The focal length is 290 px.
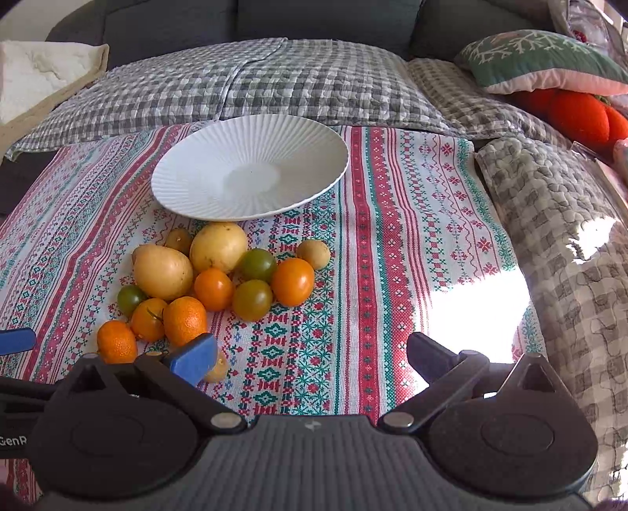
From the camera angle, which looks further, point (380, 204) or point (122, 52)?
point (122, 52)

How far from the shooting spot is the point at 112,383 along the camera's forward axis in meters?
0.06

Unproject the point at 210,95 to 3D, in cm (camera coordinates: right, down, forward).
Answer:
(-16.7, -28.2, 40.2)

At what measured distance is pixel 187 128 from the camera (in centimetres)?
38.8

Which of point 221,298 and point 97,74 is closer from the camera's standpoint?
point 221,298

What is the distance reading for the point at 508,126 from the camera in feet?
1.08

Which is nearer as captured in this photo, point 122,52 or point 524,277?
point 524,277

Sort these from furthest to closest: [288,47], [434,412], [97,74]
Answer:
[97,74] > [288,47] > [434,412]

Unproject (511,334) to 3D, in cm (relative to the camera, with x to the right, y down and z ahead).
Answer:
(16.8, 5.7, 19.9)

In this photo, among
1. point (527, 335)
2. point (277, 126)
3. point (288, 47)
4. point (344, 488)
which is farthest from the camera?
point (288, 47)

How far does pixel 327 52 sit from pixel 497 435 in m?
0.78

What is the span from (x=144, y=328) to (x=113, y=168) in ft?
1.03

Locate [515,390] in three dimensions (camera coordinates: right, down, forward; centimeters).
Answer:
(5.3, 3.2, 5.8)

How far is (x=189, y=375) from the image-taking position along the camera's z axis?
97 mm

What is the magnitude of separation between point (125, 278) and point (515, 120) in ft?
1.83

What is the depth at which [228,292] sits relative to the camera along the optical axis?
0.690ft

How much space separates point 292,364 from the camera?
0.635ft

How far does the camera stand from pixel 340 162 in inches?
11.05

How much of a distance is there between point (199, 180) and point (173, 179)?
0.03 m

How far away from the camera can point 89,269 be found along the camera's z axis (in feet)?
0.78

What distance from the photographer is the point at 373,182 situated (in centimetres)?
31.5

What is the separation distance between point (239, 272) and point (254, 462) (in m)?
0.19

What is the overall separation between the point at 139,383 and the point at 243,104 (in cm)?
44.5
